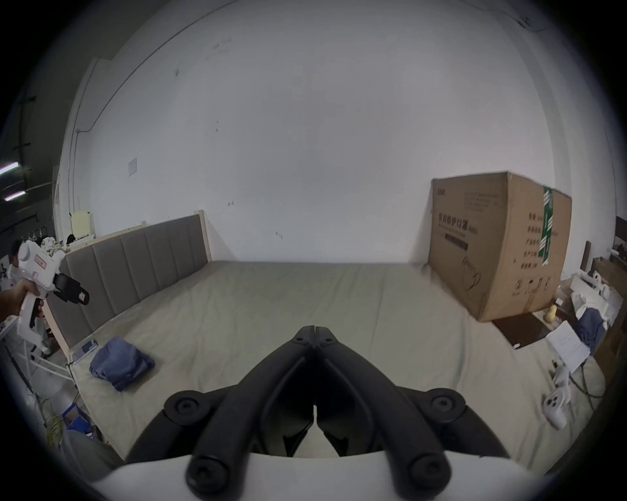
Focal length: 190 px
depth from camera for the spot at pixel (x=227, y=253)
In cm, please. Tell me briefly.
The spot at pixel (x=227, y=253) lies at roughly 126.1 centimetres from the camera.
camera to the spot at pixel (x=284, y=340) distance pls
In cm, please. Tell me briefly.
In this image, the depth of the spot at pixel (x=284, y=340) is roughly 49.5 centimetres.
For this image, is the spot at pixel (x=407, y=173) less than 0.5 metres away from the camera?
no
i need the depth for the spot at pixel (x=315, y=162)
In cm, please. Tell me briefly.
Looking through the camera, the spot at pixel (x=315, y=162) is about 97.8 centimetres away.
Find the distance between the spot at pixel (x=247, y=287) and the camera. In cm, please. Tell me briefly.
The camera is separated from the spot at pixel (x=247, y=287) by 83.5 centimetres.
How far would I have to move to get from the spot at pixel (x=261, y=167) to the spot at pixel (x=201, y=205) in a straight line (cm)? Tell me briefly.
Straight-line distance, the spot at pixel (x=261, y=167) to the spot at pixel (x=201, y=205): 56.3 centimetres.
